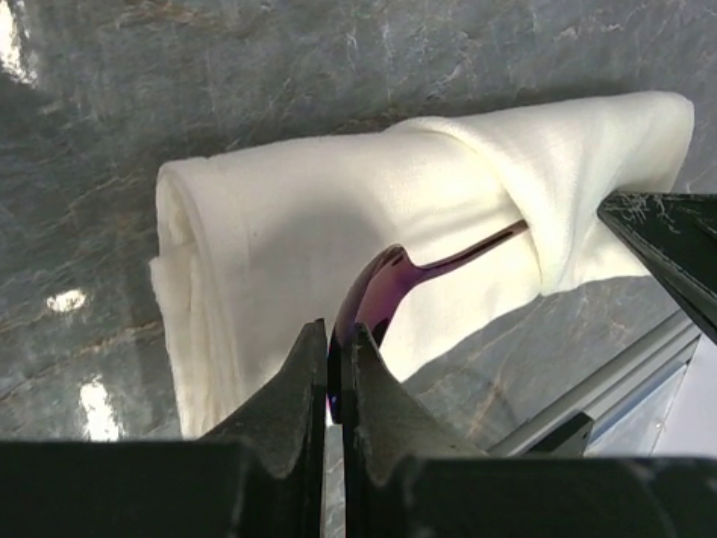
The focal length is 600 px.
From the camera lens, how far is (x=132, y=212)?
0.138 m

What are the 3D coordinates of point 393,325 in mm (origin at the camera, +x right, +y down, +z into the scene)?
(11, 18, 190)

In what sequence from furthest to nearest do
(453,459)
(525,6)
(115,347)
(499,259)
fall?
(499,259) > (525,6) > (115,347) > (453,459)

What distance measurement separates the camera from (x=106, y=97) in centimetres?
12.3

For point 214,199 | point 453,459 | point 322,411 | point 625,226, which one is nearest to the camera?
point 453,459

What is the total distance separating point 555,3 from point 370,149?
100mm

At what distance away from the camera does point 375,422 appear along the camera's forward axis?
0.288 feet

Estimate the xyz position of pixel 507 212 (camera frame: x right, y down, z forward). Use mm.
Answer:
(52, -20, 211)

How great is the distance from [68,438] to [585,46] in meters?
0.224

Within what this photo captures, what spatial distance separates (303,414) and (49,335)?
8.0cm

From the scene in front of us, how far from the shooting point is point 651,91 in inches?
10.07

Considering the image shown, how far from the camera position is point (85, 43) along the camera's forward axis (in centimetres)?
11.6

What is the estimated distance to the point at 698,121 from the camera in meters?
0.338

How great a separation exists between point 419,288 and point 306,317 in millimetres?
53

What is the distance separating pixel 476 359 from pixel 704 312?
98mm

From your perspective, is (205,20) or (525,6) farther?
(525,6)

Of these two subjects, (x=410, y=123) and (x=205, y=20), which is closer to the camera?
(x=205, y=20)

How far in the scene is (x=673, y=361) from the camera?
0.531 meters

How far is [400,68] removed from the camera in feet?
0.570

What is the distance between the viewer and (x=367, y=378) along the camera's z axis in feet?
0.355

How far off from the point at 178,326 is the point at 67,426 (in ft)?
0.142

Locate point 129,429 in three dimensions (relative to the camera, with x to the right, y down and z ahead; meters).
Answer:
(-0.064, 0.045, 0.165)
